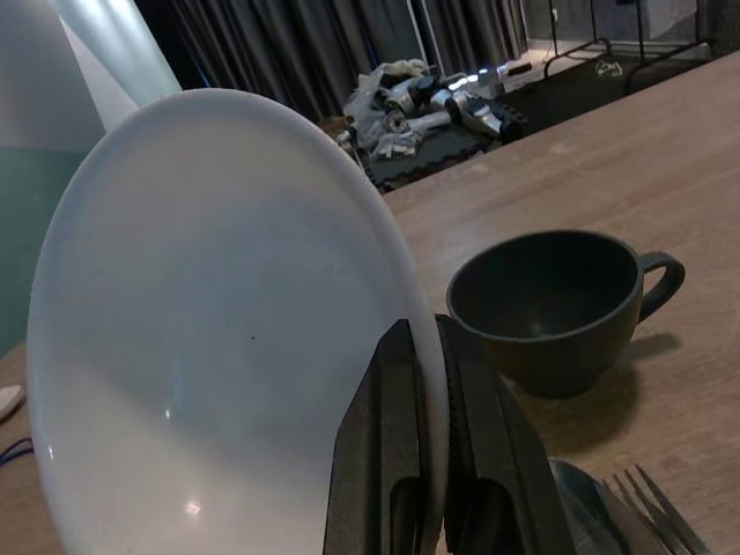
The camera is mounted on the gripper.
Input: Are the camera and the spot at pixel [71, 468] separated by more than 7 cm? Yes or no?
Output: Yes.
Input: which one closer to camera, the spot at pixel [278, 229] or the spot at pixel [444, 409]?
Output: Going with the spot at pixel [444, 409].
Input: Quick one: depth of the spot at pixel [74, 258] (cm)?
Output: Its depth is about 14.4 cm.
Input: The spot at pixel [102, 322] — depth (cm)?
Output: 15.2 cm from the camera.
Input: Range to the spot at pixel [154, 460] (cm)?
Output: About 14.8 cm.
